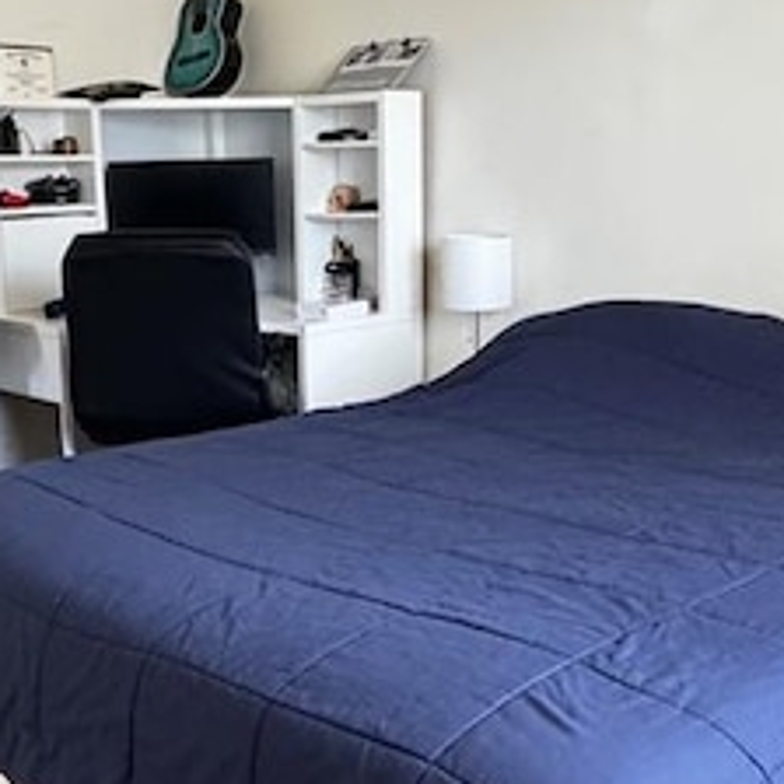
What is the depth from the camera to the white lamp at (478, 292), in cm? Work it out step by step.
Edges: (473, 232), (473, 351)
Real span across the line of sight: about 35.2 cm
Span in pixels = 351 - 232 = 119 px
Focal length: about 1200 px
Distance from the camera = focal length * real span / span in pixels = 1200 * 35.2 / 119 = 355.0 cm
